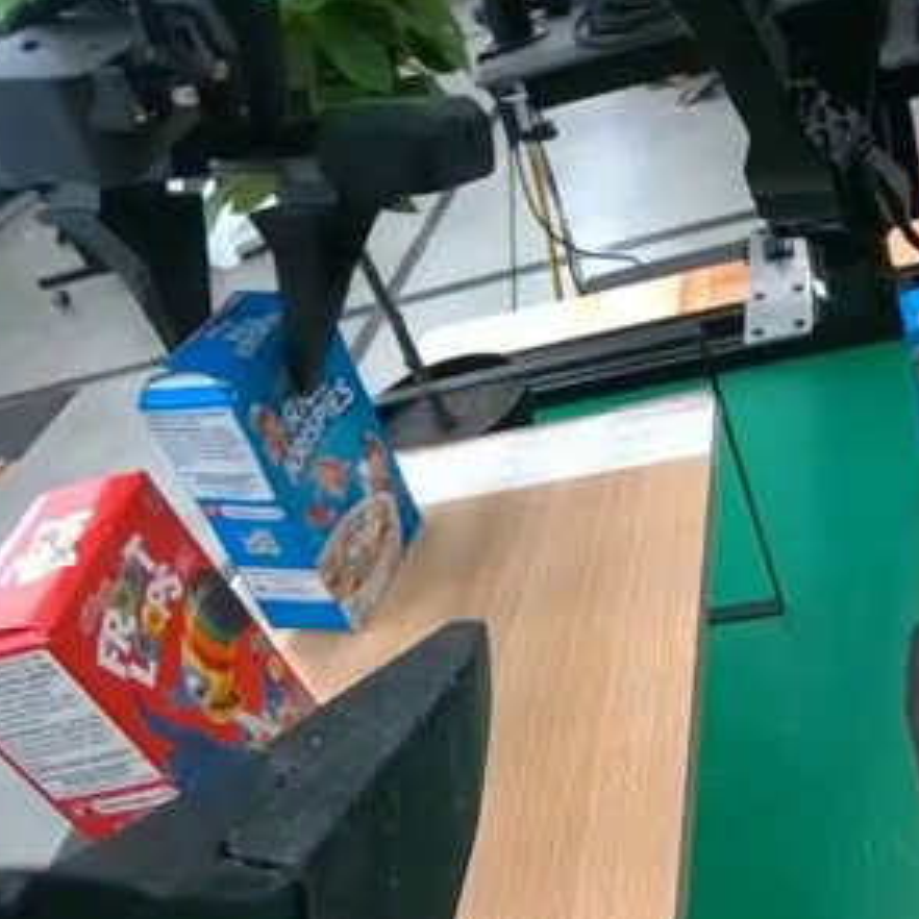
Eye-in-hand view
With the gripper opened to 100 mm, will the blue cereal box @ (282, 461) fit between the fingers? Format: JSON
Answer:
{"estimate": true}
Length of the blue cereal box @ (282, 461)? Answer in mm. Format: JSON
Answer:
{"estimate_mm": 129}
